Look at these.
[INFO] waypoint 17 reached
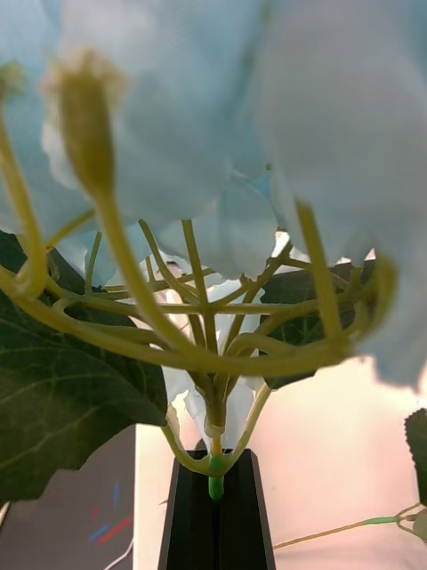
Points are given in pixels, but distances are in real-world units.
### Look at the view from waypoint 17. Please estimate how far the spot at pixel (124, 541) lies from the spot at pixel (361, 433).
It's about 1.62 m.

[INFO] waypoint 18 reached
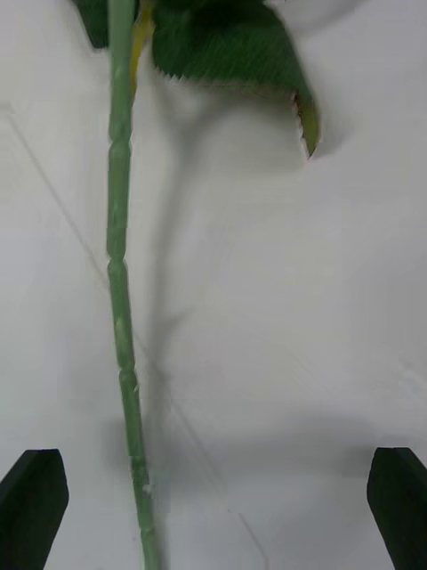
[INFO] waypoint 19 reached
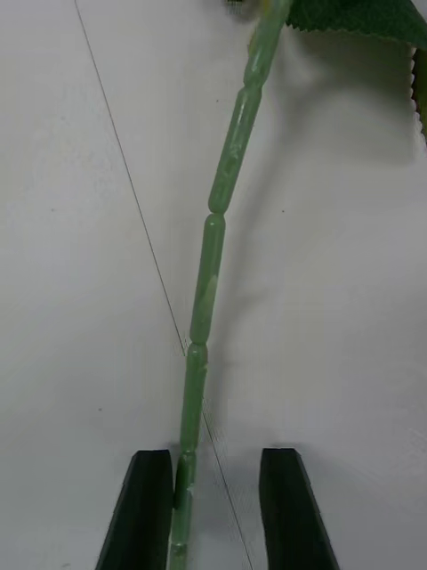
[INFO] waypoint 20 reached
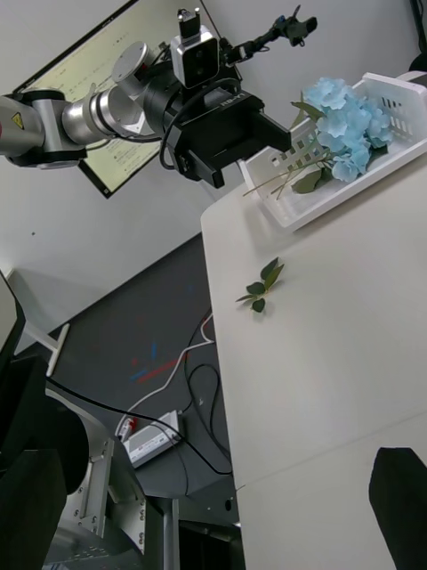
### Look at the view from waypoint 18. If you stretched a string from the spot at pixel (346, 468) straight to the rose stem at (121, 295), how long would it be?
0.09 m

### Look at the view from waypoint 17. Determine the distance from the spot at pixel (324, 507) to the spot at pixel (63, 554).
About 2.00 m apart.

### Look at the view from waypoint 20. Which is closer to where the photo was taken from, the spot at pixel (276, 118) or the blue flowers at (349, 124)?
The blue flowers at (349, 124) sit closer.

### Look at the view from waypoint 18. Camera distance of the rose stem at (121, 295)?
That's 0.11 m.

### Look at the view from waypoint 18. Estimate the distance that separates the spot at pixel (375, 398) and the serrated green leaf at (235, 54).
They're about 0.10 m apart.

